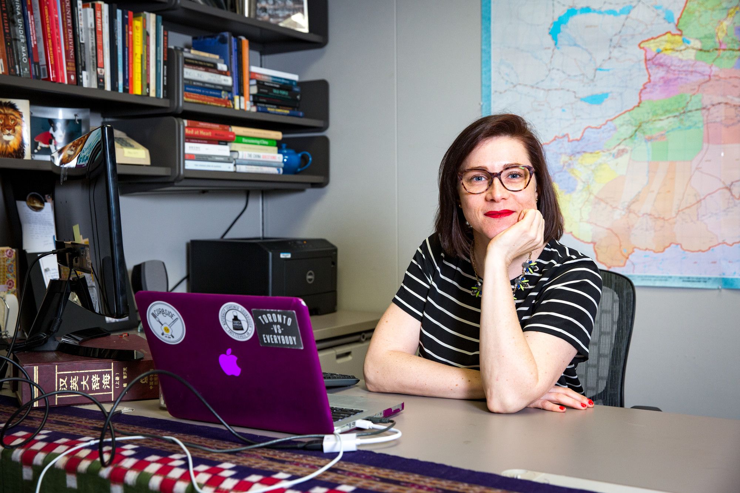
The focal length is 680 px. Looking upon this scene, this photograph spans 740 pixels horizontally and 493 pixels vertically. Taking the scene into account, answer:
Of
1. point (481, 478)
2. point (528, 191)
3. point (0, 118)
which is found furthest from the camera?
point (0, 118)

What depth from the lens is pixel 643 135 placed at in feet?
7.59

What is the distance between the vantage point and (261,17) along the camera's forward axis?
272 cm

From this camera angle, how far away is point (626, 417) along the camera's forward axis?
1.17 metres

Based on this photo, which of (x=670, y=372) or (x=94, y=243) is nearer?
(x=94, y=243)

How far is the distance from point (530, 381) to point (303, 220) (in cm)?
203

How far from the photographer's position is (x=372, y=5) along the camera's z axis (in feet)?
9.24

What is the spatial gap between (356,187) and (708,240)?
1377 mm

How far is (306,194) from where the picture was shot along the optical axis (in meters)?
3.07

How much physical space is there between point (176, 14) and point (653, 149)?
1.73m

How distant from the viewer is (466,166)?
5.05 ft

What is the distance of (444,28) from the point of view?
2656mm

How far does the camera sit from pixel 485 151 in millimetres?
1508

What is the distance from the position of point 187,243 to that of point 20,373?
160 centimetres

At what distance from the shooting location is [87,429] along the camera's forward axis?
1.06m

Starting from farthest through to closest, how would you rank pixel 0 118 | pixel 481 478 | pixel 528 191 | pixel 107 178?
pixel 0 118 → pixel 528 191 → pixel 107 178 → pixel 481 478

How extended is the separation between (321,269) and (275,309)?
1838mm

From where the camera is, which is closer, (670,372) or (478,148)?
(478,148)

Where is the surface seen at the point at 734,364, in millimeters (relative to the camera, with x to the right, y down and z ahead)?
(1183, 385, 2211)

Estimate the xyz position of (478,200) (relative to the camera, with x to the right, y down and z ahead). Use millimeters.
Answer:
(238, -102, 1494)

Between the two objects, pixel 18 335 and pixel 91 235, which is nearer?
pixel 91 235

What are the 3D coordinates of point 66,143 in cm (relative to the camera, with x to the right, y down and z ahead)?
(-101, -34, 226)

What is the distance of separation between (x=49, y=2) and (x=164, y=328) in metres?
1.41
